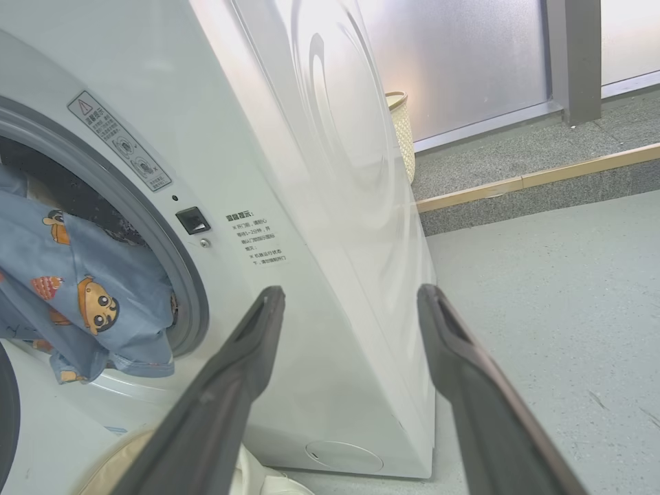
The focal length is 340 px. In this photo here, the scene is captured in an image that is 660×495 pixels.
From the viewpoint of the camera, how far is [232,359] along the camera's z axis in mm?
81

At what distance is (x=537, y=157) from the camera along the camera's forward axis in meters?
0.76

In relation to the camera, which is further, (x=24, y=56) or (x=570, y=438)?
(x=570, y=438)

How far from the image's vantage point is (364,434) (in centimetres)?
37.6

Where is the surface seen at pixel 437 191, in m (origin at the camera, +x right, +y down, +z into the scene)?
(0.263, -0.138, 0.822)

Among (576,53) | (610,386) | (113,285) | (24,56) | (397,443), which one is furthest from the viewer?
(576,53)

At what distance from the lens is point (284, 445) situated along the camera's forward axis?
444mm

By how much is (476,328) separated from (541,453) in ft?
1.95

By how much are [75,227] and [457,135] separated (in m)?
0.92

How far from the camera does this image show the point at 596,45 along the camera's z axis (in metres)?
0.72

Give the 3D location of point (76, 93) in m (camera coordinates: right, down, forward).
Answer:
(-0.167, -0.101, 0.225)

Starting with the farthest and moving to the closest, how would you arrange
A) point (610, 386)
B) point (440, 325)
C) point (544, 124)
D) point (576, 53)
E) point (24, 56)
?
point (544, 124), point (576, 53), point (610, 386), point (24, 56), point (440, 325)

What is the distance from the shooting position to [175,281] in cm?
31.3

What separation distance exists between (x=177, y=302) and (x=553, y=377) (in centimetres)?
51.7

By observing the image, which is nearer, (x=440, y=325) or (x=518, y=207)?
(x=440, y=325)

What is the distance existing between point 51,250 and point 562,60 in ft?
3.40

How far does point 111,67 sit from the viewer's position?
0.19 metres

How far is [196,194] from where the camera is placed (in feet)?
0.74

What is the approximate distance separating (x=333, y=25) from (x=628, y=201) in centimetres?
73.1

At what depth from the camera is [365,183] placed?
0.36 meters

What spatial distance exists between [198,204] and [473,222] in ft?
2.33

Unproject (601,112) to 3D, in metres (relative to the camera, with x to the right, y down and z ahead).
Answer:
(0.676, -0.338, 0.792)

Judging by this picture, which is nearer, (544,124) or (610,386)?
(610,386)
